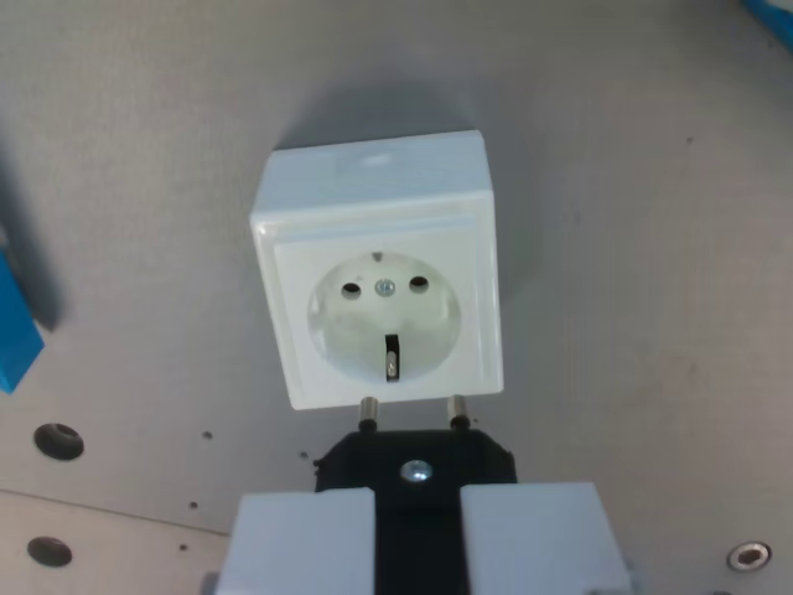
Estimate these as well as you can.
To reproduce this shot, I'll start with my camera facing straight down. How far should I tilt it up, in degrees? 29 deg
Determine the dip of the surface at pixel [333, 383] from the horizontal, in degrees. 3 deg
